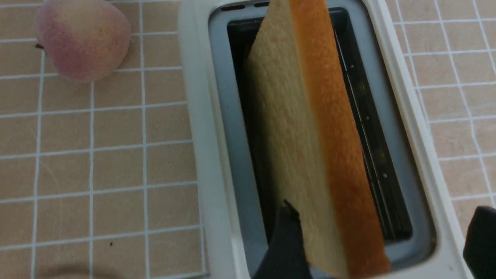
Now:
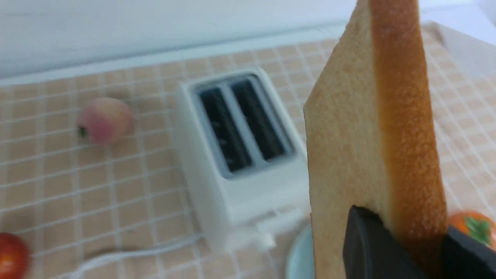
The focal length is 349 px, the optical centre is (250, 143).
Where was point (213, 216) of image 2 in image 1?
out of view
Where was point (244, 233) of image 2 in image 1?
out of view
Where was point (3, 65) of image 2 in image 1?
out of view
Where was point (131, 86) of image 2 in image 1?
out of view
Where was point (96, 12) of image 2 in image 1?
out of view
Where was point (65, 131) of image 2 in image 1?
[34, 42]
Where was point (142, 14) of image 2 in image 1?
out of view
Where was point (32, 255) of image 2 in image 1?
out of view
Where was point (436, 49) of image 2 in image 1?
out of view
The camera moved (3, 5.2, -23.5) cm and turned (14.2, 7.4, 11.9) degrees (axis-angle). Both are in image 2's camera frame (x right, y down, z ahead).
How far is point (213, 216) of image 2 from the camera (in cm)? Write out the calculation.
In image 1: out of view, so can't triangulate
Estimated depth ≈ 39.5 cm
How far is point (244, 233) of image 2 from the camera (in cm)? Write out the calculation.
In image 1: out of view, so can't triangulate
Estimated depth ≈ 40.1 cm
